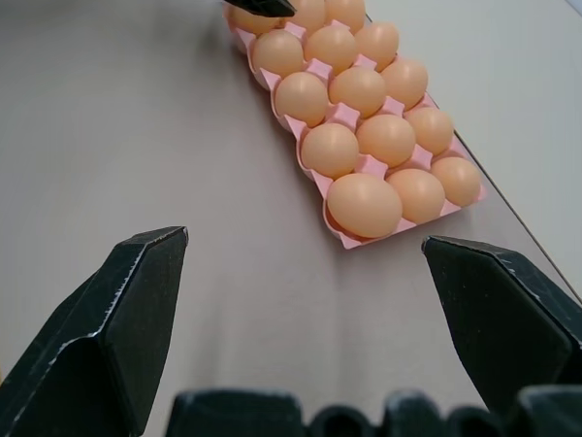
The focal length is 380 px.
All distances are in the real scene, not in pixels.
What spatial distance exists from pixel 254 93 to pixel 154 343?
26.7 centimetres

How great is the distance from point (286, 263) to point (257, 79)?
14.5 centimetres

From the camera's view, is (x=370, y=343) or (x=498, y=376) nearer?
(x=498, y=376)

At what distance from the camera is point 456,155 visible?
0.300 metres

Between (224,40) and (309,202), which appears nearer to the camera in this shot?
(309,202)

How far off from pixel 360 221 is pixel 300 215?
0.048 meters

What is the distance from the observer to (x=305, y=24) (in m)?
0.317

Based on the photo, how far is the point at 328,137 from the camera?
0.250 meters

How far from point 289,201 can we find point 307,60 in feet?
0.391

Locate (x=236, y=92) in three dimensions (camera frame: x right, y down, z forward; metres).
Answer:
(-0.044, -0.100, 0.304)

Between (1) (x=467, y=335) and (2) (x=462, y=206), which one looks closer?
(1) (x=467, y=335)

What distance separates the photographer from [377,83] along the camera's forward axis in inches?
11.19

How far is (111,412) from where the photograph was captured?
6.3cm

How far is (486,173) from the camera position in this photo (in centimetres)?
34.0

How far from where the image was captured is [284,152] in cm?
29.1

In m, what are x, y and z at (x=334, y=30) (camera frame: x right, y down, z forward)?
(0.034, -0.148, 0.302)

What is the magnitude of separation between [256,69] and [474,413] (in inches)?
10.82

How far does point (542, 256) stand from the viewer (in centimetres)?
30.8

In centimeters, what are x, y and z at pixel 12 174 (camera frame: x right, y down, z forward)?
(-16.6, -2.6, 22.1)

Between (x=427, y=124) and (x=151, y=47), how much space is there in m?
0.221

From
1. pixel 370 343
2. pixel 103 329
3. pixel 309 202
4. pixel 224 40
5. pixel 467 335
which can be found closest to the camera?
pixel 103 329

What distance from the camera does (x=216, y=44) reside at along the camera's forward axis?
1.056 feet

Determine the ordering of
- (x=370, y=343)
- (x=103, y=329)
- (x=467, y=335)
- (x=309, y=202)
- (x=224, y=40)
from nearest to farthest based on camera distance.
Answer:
1. (x=103, y=329)
2. (x=467, y=335)
3. (x=370, y=343)
4. (x=309, y=202)
5. (x=224, y=40)
